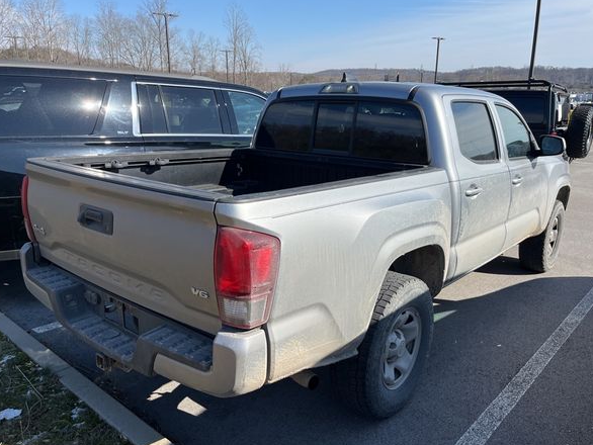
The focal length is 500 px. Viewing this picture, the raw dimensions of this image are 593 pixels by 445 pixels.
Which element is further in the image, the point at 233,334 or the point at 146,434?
the point at 146,434

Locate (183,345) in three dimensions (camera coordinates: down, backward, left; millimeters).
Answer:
(546, -2241, 501)

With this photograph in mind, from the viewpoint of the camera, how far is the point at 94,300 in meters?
2.83

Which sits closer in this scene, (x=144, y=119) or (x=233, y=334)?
(x=233, y=334)

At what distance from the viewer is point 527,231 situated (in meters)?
4.71

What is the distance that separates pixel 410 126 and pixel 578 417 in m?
2.12

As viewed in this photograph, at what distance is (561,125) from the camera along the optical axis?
12196 millimetres

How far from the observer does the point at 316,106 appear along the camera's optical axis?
405cm

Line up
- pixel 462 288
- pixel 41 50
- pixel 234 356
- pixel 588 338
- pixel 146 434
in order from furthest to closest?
pixel 41 50 > pixel 462 288 > pixel 588 338 > pixel 146 434 > pixel 234 356

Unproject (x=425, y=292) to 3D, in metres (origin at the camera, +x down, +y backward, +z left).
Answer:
(0.43, -3.05, -0.78)

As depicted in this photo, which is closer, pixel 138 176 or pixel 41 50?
pixel 138 176

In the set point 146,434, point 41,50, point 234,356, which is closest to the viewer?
point 234,356

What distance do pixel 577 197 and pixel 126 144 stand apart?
912 cm

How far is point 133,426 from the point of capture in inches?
109

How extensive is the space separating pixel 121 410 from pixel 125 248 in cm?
110

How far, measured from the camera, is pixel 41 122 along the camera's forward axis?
4636 millimetres

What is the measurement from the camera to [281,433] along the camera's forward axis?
115 inches

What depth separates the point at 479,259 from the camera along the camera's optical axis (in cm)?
391

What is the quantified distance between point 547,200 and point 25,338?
189 inches

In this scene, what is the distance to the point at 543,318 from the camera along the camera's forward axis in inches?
176

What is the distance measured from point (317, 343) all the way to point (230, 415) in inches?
42.3

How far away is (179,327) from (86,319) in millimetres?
801

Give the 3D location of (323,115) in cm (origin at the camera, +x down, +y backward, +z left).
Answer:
(-85, -402, -21)
